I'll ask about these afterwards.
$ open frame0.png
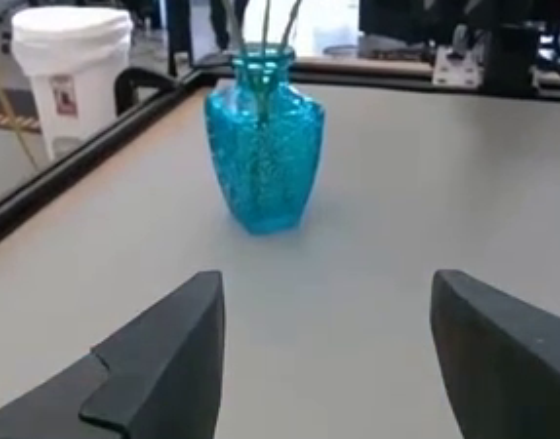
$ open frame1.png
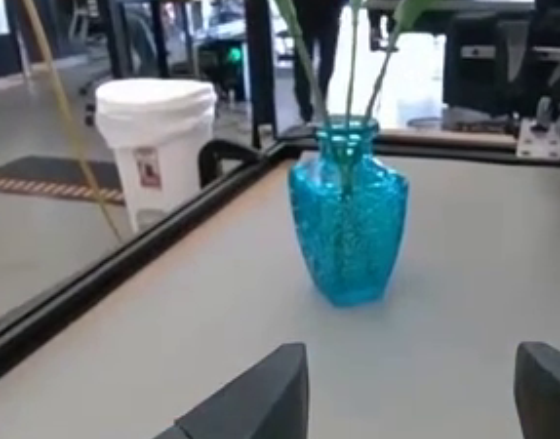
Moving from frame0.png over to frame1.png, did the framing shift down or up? Up.
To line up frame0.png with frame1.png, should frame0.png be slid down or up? Down.
